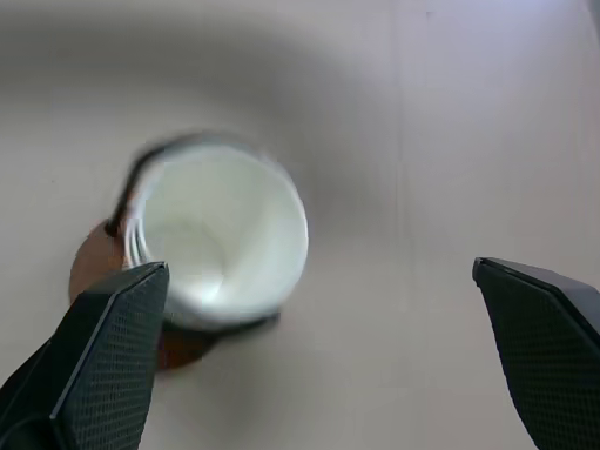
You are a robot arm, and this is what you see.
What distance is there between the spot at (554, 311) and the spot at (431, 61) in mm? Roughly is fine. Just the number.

455

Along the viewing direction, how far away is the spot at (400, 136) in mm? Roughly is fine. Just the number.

429

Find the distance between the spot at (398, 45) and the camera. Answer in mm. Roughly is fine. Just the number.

468

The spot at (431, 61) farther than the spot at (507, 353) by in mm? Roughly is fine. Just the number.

390

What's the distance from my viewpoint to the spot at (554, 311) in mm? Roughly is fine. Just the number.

76

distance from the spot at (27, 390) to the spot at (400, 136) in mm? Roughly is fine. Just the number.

405

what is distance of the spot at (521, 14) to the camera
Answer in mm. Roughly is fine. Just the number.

602

